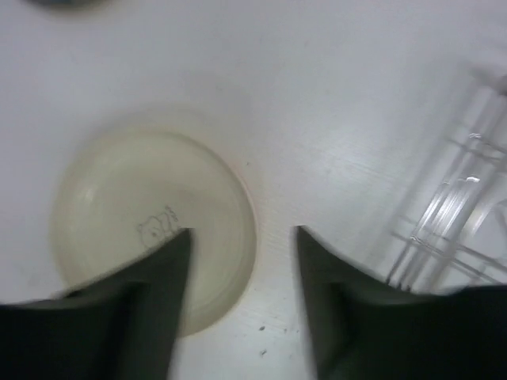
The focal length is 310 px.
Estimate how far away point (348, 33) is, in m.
0.32
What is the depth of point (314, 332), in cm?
11.1
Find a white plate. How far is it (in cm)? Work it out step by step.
Pixel: (139, 185)
Edges: (62, 183), (253, 265)
Size in pixels = √((253 - 62)² + (265 - 183)²) = 208 px
Real size ≈ 22.2 cm
Depth = focal length × real size / size in pixels = 310 × 22.2 / 208 = 33.1 cm
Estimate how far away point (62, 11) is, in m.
0.32
